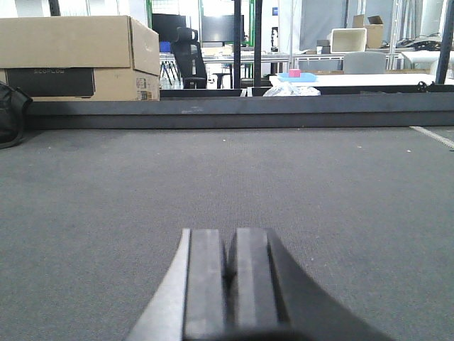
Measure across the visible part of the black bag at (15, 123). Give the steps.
Real span ≈ 12.9 cm
Endpoints: (15, 89), (15, 144)
Span in the image = 144 − 89 = 55 px
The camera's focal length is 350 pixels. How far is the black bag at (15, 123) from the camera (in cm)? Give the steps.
Distance = focal length × real span ÷ span in the image = 350 × 12.9 ÷ 55 = 82.1 cm
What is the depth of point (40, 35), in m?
0.89
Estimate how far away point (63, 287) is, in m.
0.35
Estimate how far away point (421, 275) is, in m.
0.36
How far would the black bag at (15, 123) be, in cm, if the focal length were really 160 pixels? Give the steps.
Distance = focal length × real span ÷ span in the image = 160 × 12.9 ÷ 55 = 37.5 cm
